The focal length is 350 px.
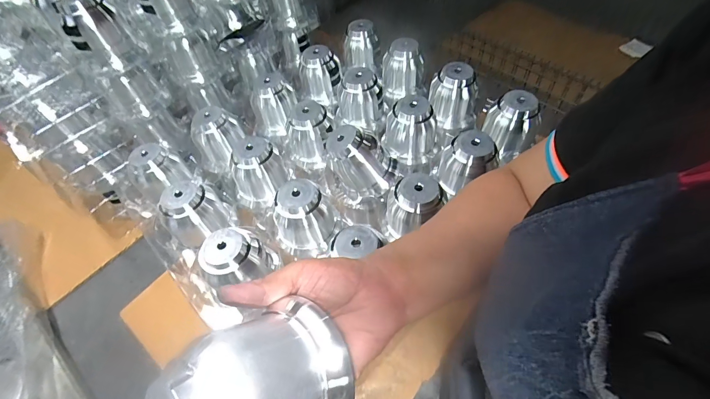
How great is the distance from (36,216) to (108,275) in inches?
8.31

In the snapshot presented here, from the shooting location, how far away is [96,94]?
20.28 inches

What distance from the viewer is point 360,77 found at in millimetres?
565

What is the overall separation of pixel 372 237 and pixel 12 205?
0.725m

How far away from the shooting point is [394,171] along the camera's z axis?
51.6 cm

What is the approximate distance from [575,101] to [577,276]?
145.7cm

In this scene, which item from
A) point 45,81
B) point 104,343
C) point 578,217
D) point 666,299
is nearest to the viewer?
point 666,299

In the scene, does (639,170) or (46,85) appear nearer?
(639,170)

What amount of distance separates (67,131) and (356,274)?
0.526m

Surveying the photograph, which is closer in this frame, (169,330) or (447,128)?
(169,330)

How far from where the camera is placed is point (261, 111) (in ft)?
1.959

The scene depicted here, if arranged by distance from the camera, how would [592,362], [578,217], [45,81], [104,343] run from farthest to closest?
[104,343]
[45,81]
[578,217]
[592,362]

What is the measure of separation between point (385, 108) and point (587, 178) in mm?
481

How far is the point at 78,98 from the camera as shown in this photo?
50.4 centimetres

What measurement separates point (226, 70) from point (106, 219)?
1.131 feet

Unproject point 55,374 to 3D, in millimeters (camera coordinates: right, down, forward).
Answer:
(-407, 238, 478)

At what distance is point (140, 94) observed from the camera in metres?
0.558

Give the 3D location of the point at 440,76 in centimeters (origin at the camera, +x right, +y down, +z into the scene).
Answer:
(14.0, -20.2, 57.6)

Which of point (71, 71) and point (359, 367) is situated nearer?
point (359, 367)

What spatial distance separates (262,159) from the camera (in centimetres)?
49.2

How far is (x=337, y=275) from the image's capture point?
0.231m

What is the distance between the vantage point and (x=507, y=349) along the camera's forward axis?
0.626 feet

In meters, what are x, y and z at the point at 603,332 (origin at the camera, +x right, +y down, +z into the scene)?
(0.096, 0.052, 0.136)
